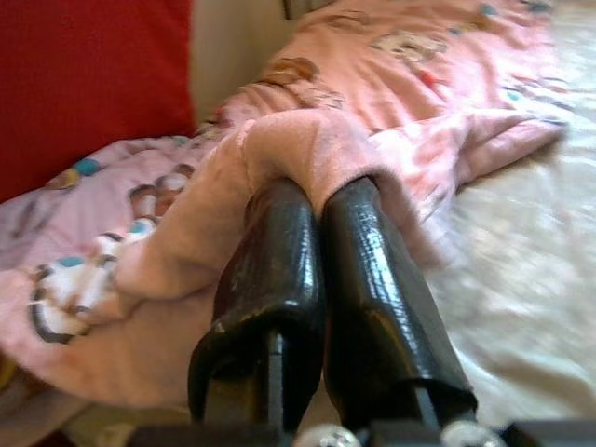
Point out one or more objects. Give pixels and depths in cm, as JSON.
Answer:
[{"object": "pink blanket", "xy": [307, 154], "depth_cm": 8.4}]

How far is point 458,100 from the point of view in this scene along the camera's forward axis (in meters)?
0.70

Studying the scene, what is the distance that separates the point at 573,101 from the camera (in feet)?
2.23

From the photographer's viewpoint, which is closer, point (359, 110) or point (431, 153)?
point (431, 153)

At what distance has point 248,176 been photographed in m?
0.10

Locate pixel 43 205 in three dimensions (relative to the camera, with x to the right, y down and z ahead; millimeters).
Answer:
(-364, -23, 537)

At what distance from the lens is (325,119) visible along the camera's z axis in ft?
0.30

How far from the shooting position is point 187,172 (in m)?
0.66

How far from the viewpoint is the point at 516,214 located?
0.51m

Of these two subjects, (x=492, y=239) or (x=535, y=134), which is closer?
(x=492, y=239)

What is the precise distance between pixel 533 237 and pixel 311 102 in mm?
468

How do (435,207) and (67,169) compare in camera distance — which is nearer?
(435,207)

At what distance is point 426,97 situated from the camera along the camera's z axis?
706 mm

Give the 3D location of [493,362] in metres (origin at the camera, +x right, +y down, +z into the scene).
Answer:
(0.199, 0.142, 0.367)

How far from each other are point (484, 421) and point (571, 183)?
15.47 inches

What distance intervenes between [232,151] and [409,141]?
540mm

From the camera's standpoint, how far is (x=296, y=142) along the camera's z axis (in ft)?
0.29

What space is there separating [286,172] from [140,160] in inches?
26.23
